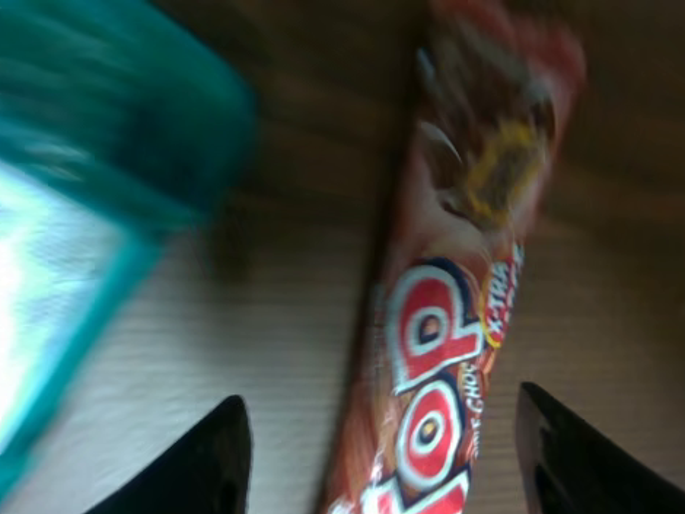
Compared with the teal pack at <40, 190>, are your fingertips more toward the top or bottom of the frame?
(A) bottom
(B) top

(A)

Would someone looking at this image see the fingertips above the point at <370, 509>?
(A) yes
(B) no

(A)

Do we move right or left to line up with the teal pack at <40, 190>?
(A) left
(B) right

(A)

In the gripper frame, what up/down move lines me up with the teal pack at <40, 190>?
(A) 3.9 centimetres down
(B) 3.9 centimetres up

(B)

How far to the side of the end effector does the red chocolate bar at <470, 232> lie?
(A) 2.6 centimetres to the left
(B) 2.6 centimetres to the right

(B)

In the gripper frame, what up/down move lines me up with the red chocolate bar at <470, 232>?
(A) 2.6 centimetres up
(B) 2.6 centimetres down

(A)

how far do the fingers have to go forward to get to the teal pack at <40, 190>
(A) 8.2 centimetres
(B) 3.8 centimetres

(B)

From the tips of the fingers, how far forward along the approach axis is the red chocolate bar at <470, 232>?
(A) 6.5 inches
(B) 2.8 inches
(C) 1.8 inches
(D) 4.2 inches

(C)

